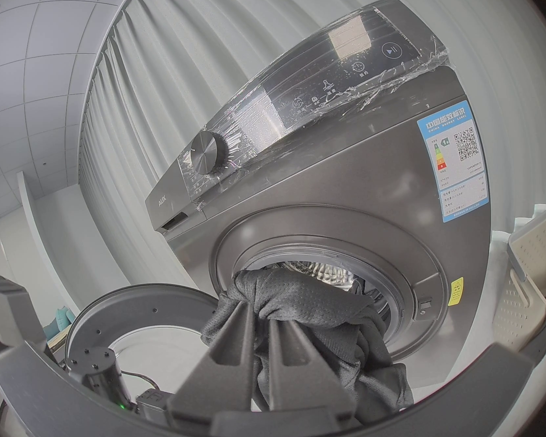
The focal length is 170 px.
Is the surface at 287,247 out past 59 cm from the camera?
no
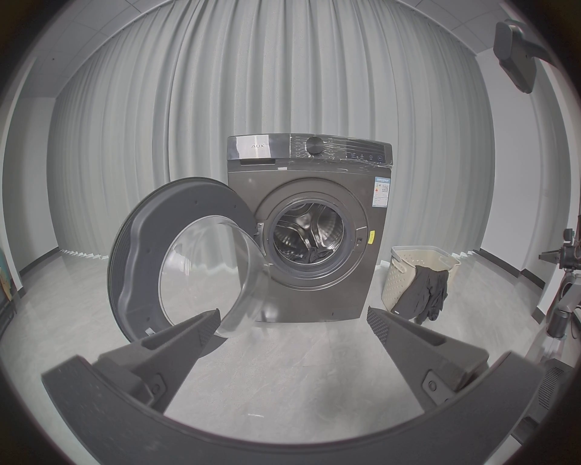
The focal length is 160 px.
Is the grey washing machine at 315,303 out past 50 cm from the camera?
yes
